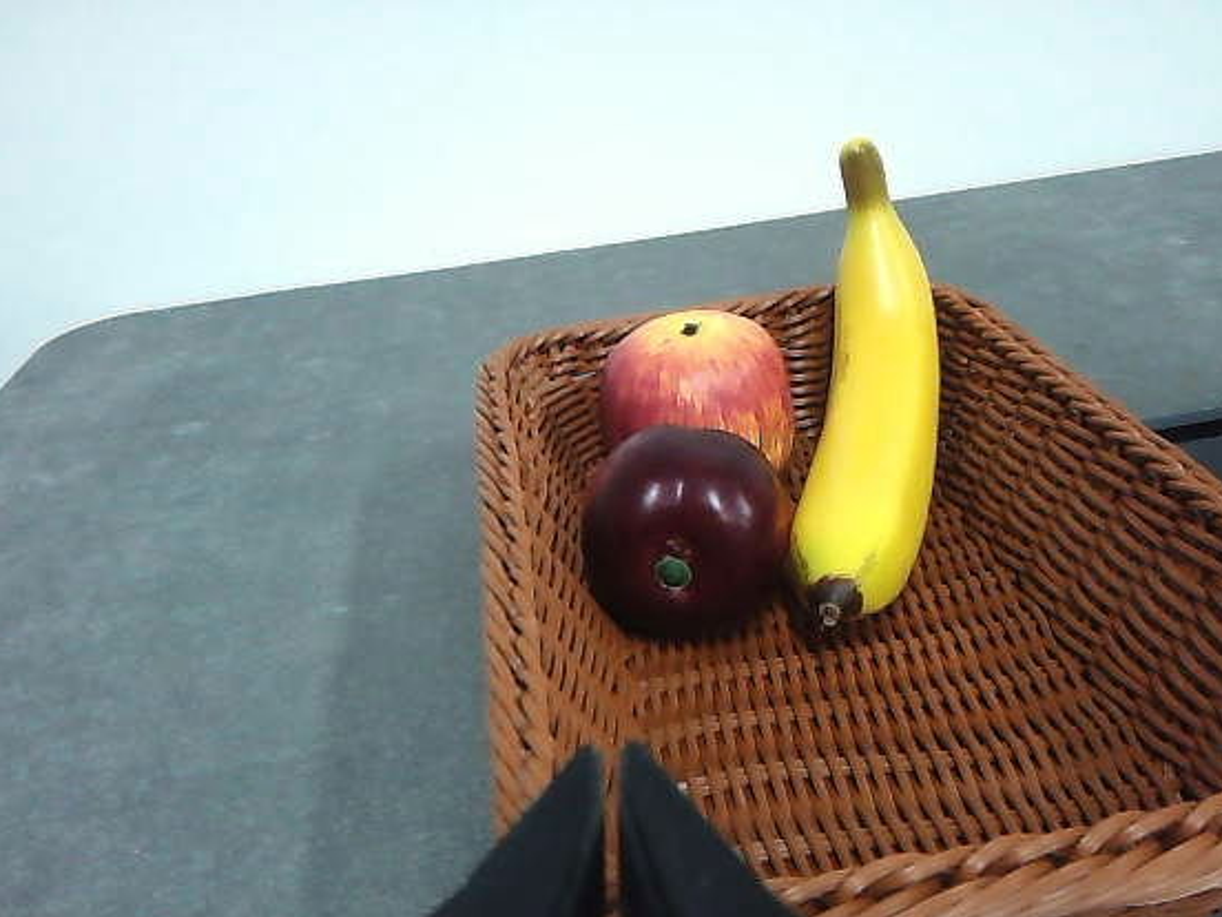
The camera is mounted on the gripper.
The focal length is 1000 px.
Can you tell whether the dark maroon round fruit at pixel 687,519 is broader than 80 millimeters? No.
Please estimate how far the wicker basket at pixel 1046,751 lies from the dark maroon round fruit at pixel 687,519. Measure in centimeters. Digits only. 11.4
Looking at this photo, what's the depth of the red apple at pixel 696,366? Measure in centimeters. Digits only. 33.8
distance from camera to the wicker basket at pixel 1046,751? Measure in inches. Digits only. 10.6
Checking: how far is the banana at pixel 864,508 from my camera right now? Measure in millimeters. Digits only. 298
